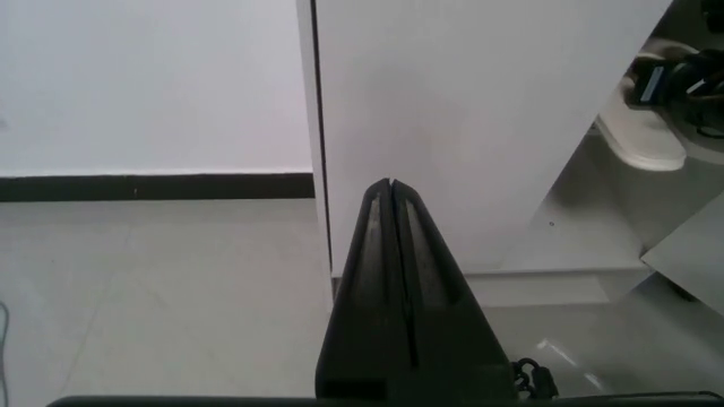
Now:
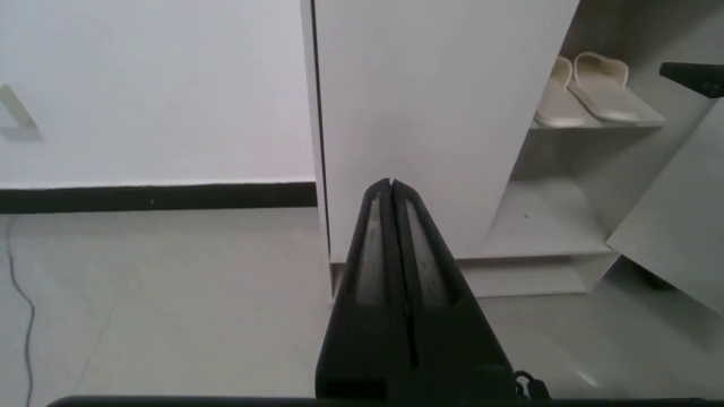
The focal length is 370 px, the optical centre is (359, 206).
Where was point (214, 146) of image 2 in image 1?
[201, 133]
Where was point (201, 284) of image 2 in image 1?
[191, 287]
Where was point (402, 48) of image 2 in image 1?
[432, 47]
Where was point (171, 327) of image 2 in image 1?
[158, 336]
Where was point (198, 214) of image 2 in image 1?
[187, 205]
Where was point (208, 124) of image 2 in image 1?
[194, 110]
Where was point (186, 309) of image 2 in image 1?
[174, 315]
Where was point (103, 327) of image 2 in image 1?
[84, 334]
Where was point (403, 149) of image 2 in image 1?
[423, 167]
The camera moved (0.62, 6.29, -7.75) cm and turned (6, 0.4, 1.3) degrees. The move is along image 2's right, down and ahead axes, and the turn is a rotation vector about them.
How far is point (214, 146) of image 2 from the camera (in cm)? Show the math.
In image 1: (201, 133)
Lens distortion: small
Without the rotation = (201, 133) rotated by (-6, -0.4, -1.3) degrees = (199, 176)
Parallax in y = 176 - 146 = 30 px
Pixels from centre = 176 - 206 = -30 px
Depth = (focal length × move down - pixels from centre × move ahead) / parallax = (370 × 6.29 - (-30) × (-7.75)) / 30 = (2327.3 - 232.5) / 30 = 2094.8 / 30 = 69.8 cm
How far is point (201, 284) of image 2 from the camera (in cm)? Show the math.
In image 1: (191, 287)
Lens distortion: small
Without the rotation = (191, 287) rotated by (-6, -0.4, -1.3) degrees = (185, 333)
Parallax in y = 333 - 284 = 49 px
Pixels from centre = 333 - 206 = 127 px
Depth = (focal length × move down - pixels from centre × move ahead) / parallax = (370 × 6.29 - 127 × (-7.75)) / 49 = (2327.3 - (-984.25)) / 49 = 3311.55 / 49 = 67.6 cm
